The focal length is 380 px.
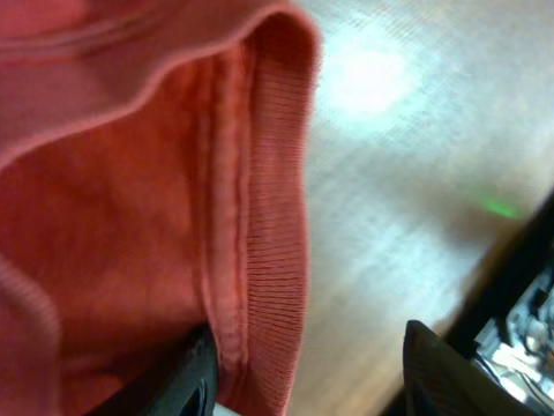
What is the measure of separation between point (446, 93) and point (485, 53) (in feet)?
0.12

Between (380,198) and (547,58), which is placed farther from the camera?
(547,58)

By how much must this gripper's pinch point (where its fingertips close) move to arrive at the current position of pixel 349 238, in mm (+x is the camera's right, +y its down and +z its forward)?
(29, -18, 98)

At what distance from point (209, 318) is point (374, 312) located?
0.14m

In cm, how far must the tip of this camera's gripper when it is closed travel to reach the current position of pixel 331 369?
14.8

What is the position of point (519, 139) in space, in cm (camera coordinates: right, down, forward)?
(17.4, -4.9, 25.2)

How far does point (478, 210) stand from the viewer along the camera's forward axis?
255 mm

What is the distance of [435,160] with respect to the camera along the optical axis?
0.685 feet

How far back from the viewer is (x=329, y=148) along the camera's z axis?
16.7 centimetres

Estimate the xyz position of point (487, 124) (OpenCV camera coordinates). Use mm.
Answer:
(133, -53, 224)

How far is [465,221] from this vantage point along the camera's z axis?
9.87 inches

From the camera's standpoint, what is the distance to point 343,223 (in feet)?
0.61

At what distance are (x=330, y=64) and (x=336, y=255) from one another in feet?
0.31

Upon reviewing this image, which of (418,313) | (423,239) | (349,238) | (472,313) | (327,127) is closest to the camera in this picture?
(327,127)

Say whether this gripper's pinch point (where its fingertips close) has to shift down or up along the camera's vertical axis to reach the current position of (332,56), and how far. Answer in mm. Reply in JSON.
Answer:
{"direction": "up", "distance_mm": 96}

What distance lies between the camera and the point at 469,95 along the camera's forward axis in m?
0.20

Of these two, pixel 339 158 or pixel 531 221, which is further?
pixel 531 221

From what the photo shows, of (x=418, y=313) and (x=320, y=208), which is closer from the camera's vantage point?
(x=320, y=208)

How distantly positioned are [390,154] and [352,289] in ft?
0.26

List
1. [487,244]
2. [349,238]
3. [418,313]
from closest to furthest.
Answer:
1. [349,238]
2. [418,313]
3. [487,244]

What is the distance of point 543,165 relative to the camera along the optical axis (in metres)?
0.29

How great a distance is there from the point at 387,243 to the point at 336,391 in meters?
0.10

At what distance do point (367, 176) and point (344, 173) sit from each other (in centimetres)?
1.6

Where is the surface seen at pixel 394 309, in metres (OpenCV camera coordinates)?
(0.077, 0.067, 0.240)

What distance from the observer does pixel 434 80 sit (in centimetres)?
18.6

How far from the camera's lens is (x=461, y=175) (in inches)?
8.96
